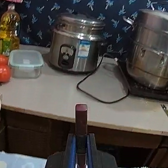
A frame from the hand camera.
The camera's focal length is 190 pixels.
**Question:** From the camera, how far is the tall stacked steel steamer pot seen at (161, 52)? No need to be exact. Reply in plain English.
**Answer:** Close to 27 inches.

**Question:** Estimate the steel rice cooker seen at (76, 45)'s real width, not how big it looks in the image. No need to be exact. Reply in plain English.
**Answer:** About 9 inches.

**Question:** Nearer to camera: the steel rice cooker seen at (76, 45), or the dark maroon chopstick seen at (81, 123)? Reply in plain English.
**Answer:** The dark maroon chopstick, by the look of it.

